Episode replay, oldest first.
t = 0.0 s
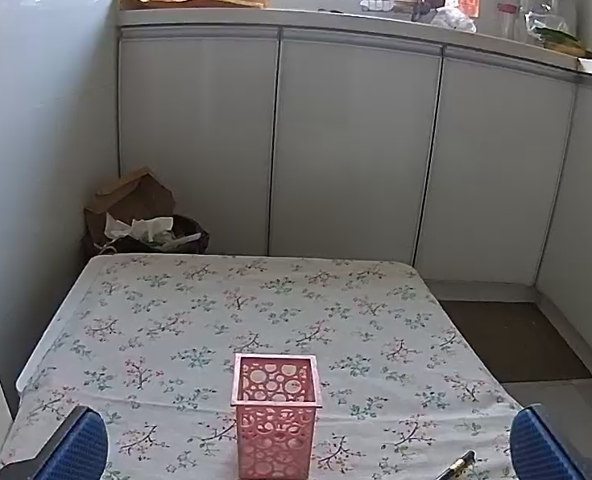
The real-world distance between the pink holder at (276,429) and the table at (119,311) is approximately 36 cm.
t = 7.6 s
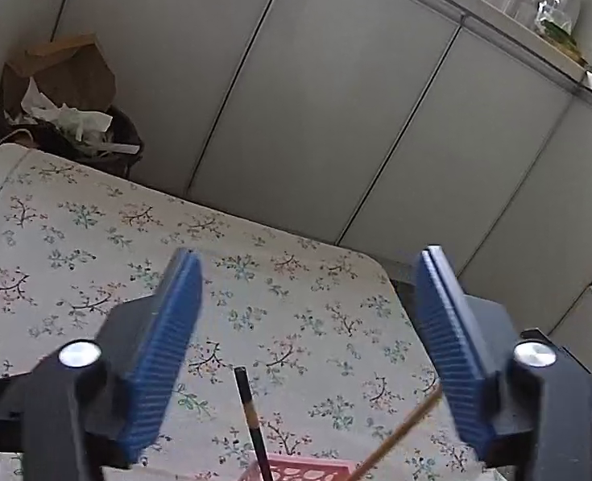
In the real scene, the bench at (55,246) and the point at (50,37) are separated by 61 cm, point to point.
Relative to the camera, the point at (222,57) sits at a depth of 94 cm.
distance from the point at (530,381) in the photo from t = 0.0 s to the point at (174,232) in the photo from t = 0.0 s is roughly 91 cm
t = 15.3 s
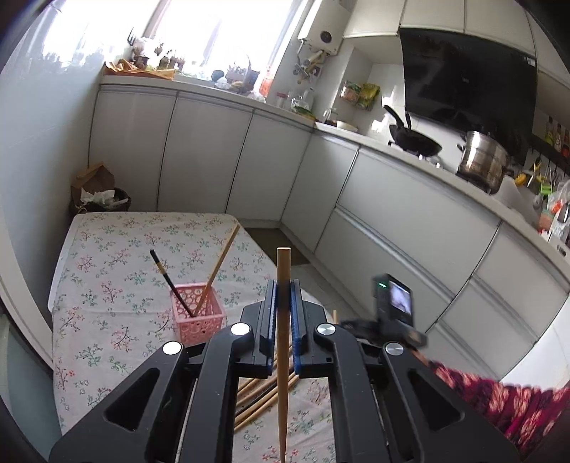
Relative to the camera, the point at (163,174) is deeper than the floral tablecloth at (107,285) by 59 cm.
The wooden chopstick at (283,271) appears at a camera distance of 12 cm.
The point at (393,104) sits 127 cm from the camera.
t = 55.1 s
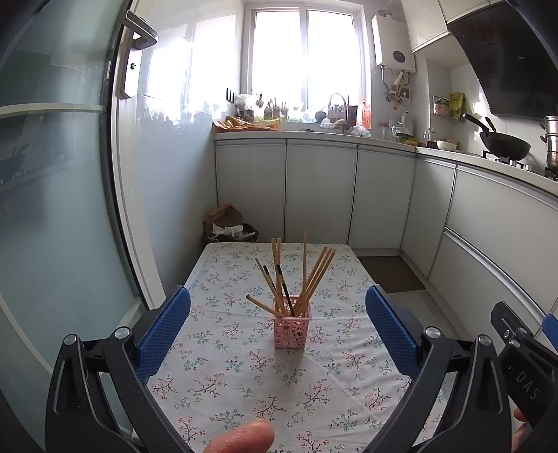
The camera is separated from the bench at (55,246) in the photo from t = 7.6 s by 48 cm.
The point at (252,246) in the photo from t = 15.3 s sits 67 cm from the camera.
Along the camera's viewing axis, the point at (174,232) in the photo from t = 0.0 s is 107 cm out.
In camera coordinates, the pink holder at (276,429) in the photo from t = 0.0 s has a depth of 40 cm.
